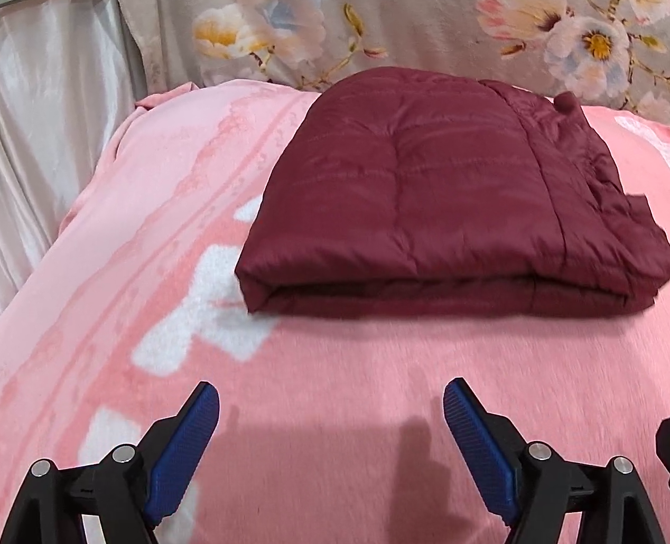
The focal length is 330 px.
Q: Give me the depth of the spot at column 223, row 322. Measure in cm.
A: 18.2
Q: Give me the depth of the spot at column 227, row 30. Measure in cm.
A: 49.5
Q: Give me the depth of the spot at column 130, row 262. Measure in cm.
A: 25.6
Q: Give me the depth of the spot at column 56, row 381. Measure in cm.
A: 16.1
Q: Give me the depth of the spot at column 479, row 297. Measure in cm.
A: 14.6
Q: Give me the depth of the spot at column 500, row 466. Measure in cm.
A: 6.4
